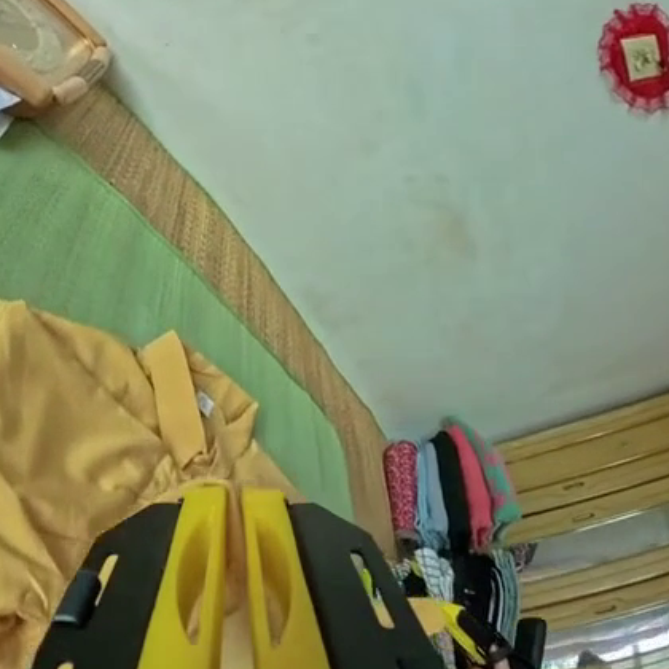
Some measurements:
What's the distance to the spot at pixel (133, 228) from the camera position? 57.9cm
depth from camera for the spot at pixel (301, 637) 6.7cm
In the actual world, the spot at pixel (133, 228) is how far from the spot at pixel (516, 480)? 158.9cm
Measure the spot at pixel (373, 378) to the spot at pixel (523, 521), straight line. 79.2cm
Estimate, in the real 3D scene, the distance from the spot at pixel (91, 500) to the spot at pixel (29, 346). 13.9cm
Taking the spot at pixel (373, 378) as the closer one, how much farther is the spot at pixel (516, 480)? 23.7cm
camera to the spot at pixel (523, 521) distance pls 151.3cm
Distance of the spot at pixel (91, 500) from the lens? 30.9cm
